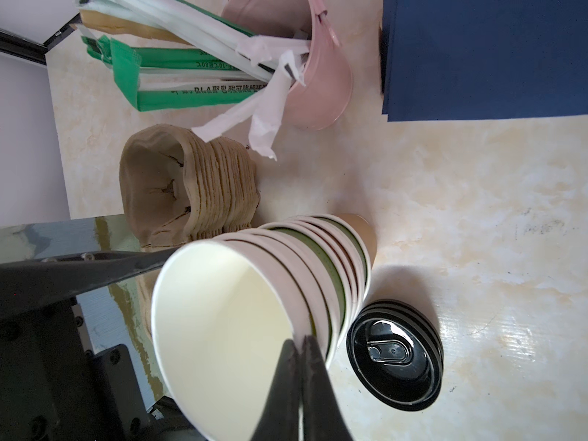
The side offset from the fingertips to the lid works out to 3.7 in to the right.
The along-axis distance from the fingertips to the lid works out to 4.3 in.
